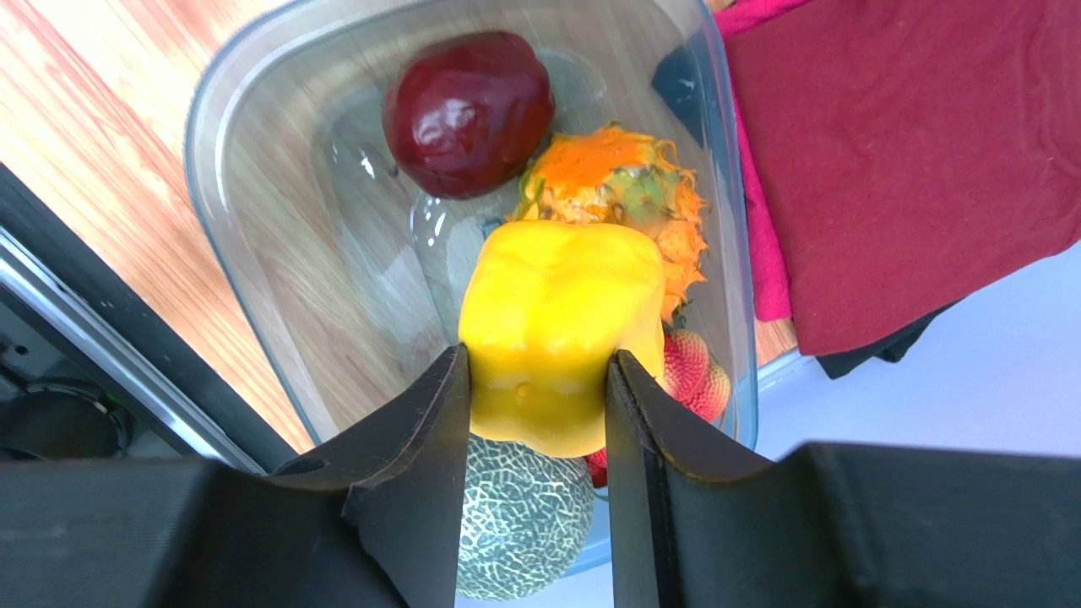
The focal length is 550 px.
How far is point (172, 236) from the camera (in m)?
0.311
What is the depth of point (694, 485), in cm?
5.6
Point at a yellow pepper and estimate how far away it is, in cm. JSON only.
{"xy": [564, 294], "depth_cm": 14.6}
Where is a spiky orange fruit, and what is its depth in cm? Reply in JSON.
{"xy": [605, 176], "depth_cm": 24.7}
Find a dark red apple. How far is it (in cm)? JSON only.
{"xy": [467, 100], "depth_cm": 24.7}
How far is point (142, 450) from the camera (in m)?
0.350
